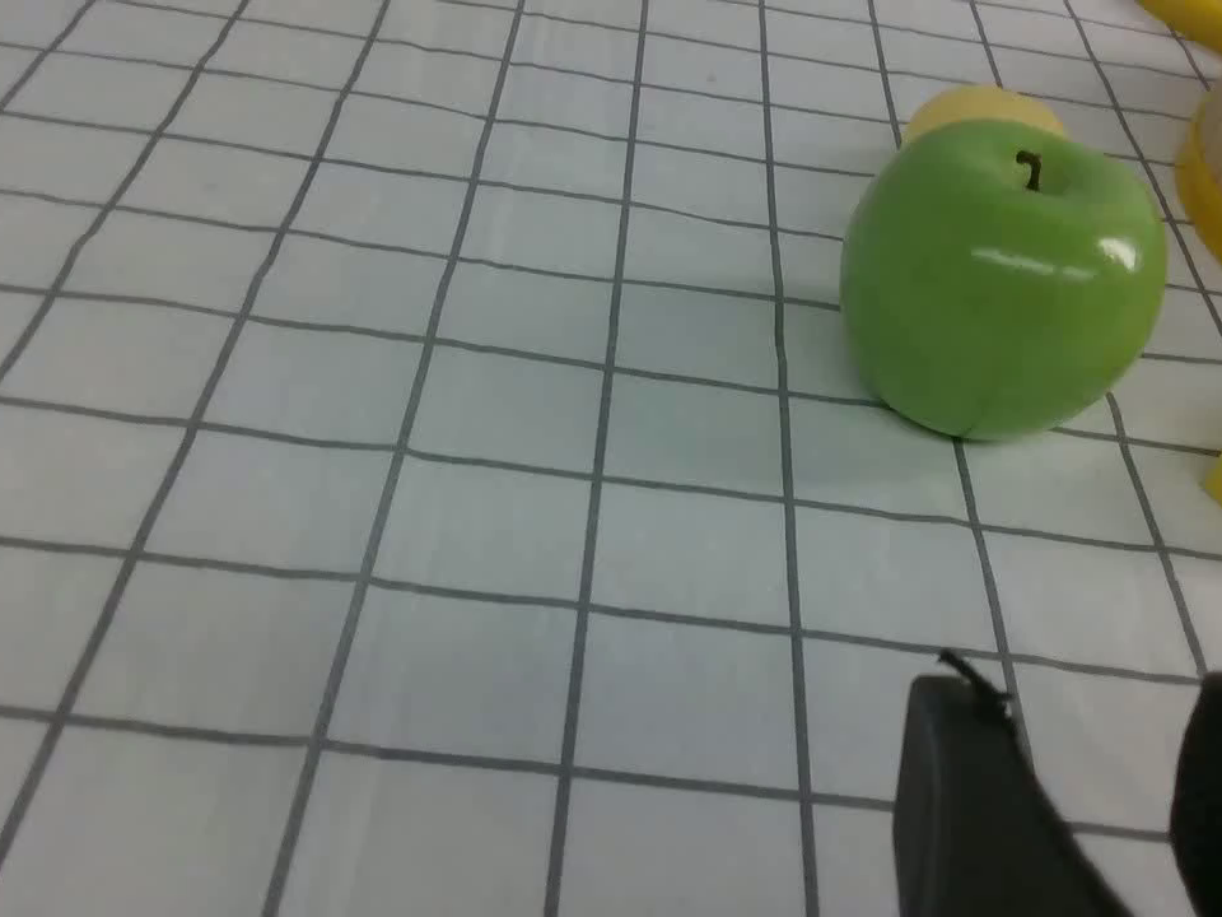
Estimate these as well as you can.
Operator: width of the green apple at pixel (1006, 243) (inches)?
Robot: 3.1
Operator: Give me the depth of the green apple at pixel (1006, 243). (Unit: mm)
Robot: 270
